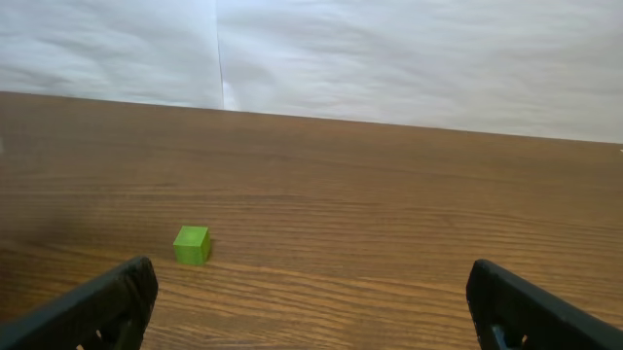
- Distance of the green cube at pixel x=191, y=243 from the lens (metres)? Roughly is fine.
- 0.31 metres
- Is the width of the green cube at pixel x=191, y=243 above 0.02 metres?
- Yes
